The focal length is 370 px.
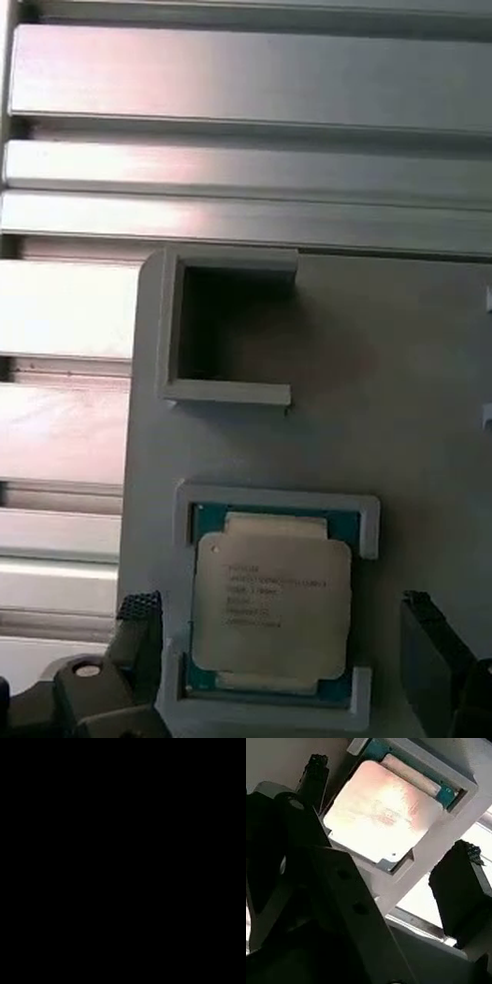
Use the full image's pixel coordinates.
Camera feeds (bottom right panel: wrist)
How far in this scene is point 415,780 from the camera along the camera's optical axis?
0.156m

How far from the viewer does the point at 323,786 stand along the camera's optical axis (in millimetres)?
133

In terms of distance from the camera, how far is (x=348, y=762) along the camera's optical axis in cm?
16.4

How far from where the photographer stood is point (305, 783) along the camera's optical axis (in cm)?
13.0

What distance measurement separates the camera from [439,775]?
15.6cm

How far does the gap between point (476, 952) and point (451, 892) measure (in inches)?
1.38

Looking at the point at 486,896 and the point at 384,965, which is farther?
the point at 486,896

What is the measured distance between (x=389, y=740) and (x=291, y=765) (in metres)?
0.047

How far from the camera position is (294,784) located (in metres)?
0.171

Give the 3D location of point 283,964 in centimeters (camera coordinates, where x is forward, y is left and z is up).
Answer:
(6.9, 1.6, -1.9)

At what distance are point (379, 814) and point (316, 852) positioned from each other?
77 mm

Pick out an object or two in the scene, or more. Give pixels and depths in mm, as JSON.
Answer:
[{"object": "cpu", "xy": [381, 810], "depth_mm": 162}]

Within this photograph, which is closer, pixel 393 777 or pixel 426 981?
pixel 426 981

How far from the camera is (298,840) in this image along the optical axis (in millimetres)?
97

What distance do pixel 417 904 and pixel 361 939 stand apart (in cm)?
15.8

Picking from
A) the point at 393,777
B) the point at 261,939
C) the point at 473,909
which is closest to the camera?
the point at 261,939

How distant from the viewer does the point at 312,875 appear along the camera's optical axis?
0.087m

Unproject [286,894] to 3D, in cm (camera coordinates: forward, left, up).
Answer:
(9.6, 2.1, -0.9)
